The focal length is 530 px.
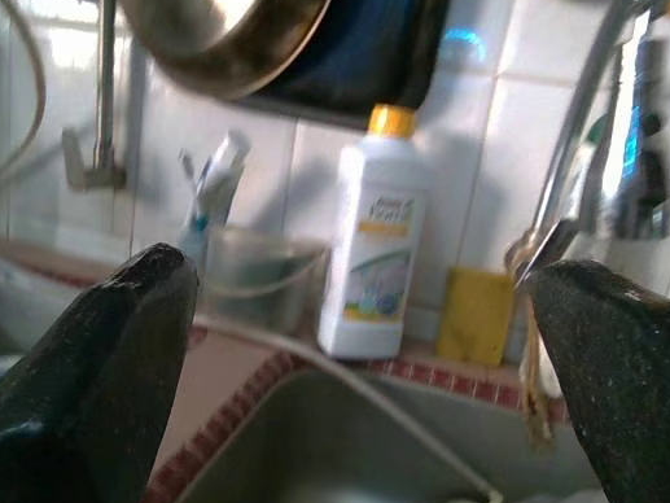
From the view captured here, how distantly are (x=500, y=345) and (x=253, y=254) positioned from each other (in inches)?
9.74

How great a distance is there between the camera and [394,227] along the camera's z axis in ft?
1.469

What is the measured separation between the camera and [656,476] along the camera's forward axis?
71mm

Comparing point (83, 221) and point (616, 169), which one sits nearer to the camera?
point (616, 169)

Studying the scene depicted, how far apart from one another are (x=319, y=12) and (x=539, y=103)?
0.216m

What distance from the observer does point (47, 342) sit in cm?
6.5

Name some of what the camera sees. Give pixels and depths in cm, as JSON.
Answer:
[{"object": "white detergent bottle", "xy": [372, 245], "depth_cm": 44.7}]

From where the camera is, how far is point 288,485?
481 millimetres

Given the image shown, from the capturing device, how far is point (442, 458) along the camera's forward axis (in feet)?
1.522

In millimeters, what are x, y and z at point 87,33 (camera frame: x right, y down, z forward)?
(-282, -249, 583)

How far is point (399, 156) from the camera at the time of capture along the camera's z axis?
0.435 meters

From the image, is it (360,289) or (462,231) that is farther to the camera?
(462,231)

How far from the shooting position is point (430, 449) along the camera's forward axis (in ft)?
1.525

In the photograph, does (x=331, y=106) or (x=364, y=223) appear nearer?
(x=364, y=223)

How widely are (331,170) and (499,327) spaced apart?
227 millimetres

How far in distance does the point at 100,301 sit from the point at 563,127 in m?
0.455

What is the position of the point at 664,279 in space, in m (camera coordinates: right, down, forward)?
(0.301, 0.025, 0.484)

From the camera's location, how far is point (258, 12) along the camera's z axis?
0.435m
